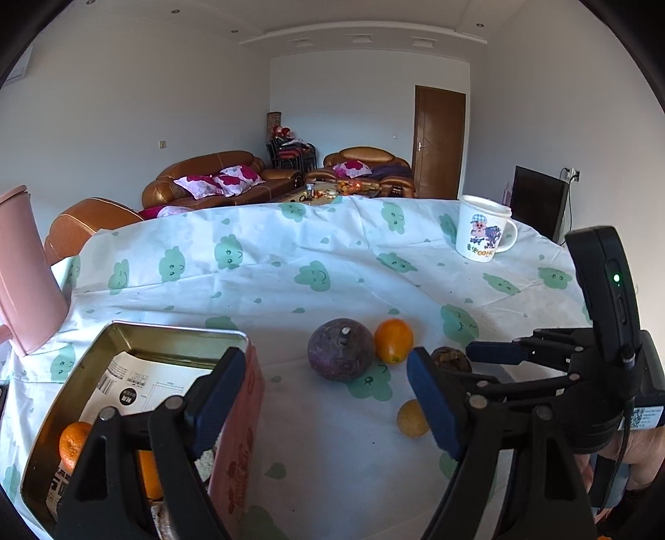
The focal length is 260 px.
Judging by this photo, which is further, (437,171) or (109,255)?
(437,171)

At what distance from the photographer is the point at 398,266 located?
34.9 cm

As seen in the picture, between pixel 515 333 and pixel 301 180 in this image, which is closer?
pixel 515 333

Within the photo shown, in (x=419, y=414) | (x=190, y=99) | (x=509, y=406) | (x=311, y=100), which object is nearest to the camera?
(x=509, y=406)

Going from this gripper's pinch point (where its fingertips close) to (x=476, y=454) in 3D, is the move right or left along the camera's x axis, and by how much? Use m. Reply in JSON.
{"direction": "right", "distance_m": 0.041}

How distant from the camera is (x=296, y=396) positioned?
0.178 m

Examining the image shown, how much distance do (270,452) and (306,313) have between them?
15.0 cm

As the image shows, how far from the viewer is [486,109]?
2.388 m

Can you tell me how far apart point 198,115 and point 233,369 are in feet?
11.595

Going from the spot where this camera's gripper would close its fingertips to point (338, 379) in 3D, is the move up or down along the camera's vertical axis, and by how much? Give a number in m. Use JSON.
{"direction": "down", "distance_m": 0.034}

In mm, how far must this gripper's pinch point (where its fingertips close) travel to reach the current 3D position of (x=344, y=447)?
74

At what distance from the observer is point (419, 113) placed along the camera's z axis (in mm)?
3291

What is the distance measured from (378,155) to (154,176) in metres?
3.085

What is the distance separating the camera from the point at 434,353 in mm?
192

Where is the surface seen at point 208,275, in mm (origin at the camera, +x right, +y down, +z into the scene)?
(-162, -13, 327)

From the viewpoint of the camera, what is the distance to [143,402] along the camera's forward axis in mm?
153

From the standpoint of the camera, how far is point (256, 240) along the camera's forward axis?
1.224 ft

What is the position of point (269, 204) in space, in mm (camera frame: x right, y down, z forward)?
(-92, -133, 400)

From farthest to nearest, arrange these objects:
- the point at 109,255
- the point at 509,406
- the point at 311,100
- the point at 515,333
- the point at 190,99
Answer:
the point at 311,100
the point at 190,99
the point at 109,255
the point at 515,333
the point at 509,406

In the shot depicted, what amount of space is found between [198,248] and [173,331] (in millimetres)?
213

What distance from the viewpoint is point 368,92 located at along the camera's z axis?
3299mm

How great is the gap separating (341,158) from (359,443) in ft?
13.360

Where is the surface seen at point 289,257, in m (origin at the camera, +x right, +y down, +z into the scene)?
(-0.053, -0.039, 0.369)

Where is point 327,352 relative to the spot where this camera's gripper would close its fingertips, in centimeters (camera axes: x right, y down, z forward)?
(0.2, 1.2, 4.1)

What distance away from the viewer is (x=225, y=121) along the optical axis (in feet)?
9.513

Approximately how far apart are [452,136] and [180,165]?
4.036 m
